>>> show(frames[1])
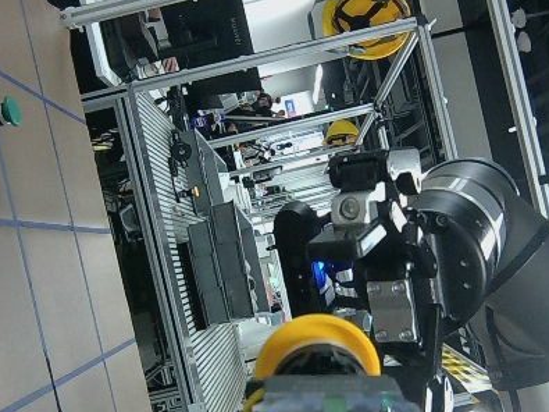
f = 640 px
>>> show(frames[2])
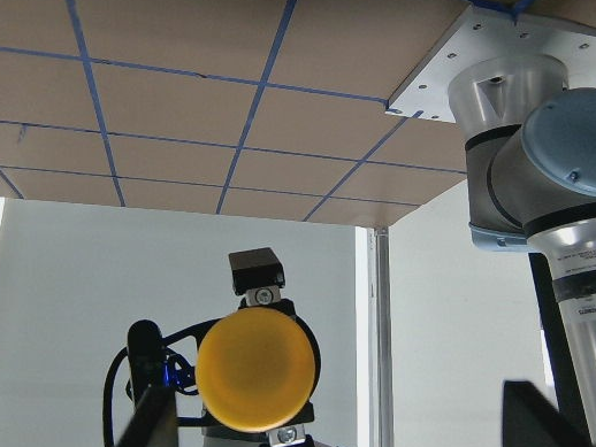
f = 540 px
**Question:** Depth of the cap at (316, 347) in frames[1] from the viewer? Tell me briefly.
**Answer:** About 0.18 m from the camera.

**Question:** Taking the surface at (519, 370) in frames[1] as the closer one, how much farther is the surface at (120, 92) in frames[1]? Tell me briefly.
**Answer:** Around 1.55 m, I think.

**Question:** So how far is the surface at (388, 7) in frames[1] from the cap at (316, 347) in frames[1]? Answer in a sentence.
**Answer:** My estimate is 2.12 m.

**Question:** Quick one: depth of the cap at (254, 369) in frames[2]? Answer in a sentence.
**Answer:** I'd say 0.18 m.

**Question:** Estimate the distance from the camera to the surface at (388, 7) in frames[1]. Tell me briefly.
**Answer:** Roughly 2.16 m from the viewpoint.

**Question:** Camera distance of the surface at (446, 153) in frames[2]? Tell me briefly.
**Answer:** 0.99 m from the camera.

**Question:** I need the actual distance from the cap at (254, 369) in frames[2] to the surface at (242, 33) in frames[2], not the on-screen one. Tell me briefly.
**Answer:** 0.54 m

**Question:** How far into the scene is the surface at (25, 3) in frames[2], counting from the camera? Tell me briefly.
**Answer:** Roughly 0.59 m from the viewpoint.

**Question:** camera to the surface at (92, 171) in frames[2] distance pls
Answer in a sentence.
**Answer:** The camera is 1.12 m from the surface at (92, 171) in frames[2].

